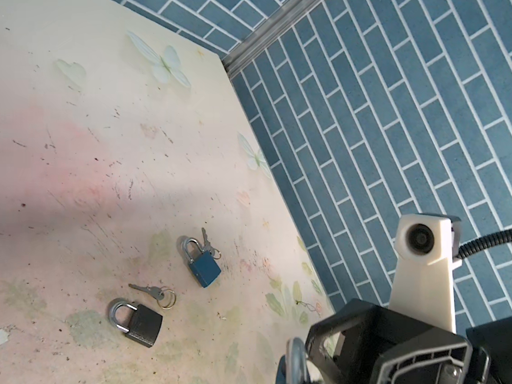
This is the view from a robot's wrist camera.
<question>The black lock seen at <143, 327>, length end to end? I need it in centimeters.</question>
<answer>5.3 cm</answer>
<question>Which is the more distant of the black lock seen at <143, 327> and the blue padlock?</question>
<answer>the blue padlock</answer>
